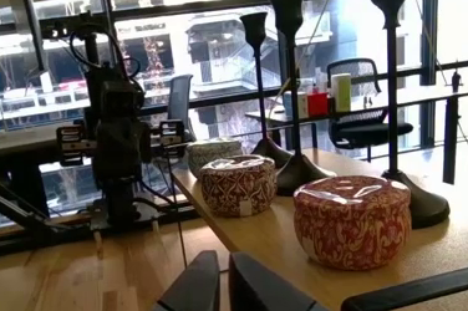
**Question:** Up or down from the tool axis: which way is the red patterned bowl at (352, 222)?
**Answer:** down

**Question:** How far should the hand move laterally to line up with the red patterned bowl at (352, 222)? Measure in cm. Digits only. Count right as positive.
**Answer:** 7.3

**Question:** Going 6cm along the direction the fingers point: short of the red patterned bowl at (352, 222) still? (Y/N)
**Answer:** Y

